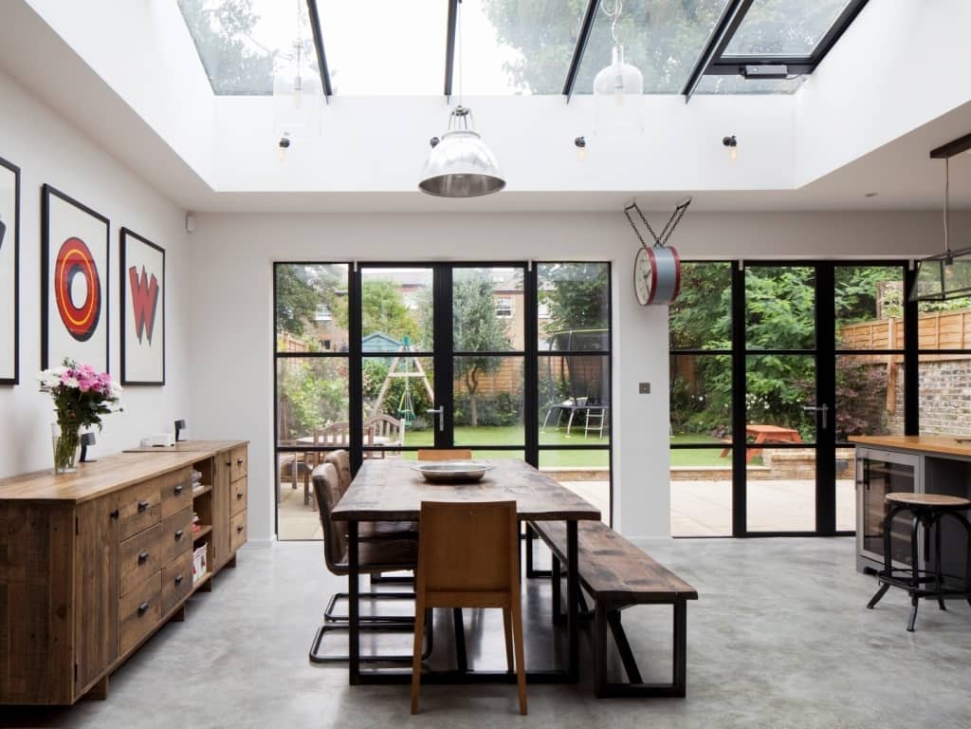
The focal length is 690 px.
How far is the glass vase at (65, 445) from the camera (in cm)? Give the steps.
Edges: (65, 425), (65, 472)
Actual span ≈ 22.7 cm
Span in pixels = 472 − 425 = 47 px
Depth = focal length × actual span ÷ span in pixels = 690 × 22.7 ÷ 47 = 333.3 cm
